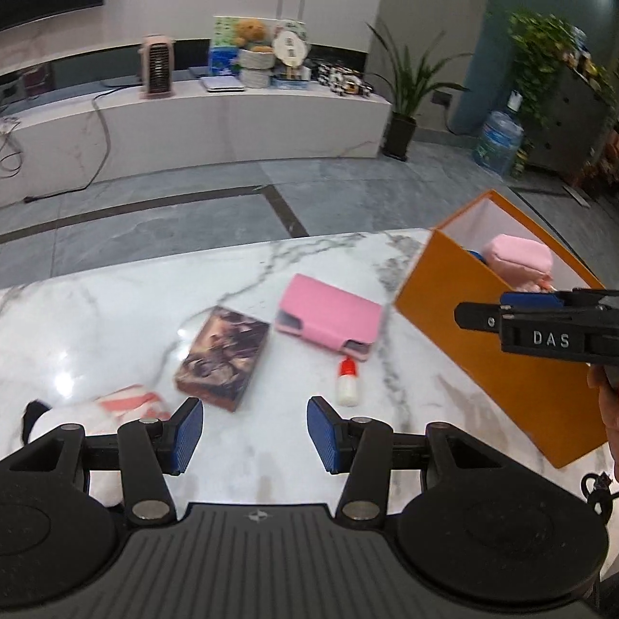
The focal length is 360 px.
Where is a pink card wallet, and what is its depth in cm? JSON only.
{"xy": [320, 313], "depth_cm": 34.9}
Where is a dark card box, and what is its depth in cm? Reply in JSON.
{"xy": [216, 371], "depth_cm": 29.9}
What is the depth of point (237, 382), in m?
0.294
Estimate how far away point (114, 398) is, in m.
0.226
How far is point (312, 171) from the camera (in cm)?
137.6
